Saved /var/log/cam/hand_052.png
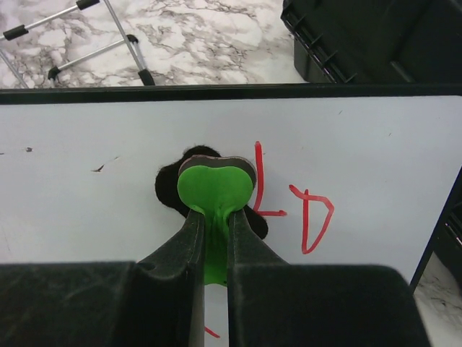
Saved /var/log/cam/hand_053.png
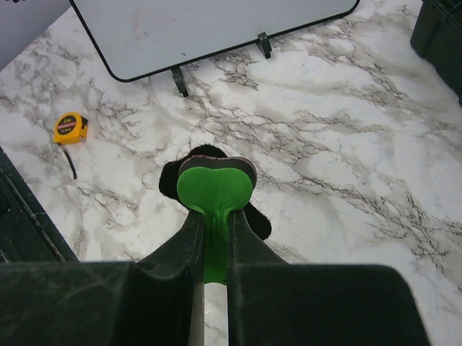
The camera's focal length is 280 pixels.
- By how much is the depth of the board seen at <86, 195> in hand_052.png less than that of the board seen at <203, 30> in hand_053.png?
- 29.5 centimeters
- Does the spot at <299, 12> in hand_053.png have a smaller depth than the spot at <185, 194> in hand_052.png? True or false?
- false
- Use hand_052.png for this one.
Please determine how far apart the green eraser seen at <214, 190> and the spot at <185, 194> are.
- approx. 1.3 centimeters
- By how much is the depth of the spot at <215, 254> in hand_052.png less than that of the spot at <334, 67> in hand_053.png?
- 30.5 centimeters
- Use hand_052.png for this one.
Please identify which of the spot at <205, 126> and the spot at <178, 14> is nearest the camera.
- the spot at <205, 126>
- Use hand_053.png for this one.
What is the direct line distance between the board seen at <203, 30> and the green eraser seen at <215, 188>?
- approx. 39.4 centimeters
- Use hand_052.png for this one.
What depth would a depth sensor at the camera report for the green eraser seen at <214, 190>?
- approx. 12.3 centimeters
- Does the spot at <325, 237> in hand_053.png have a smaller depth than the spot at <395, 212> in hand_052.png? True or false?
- false
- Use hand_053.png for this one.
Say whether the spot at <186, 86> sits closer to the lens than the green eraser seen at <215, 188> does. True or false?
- false
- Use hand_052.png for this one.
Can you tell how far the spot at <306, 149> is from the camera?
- approx. 13.9 centimeters
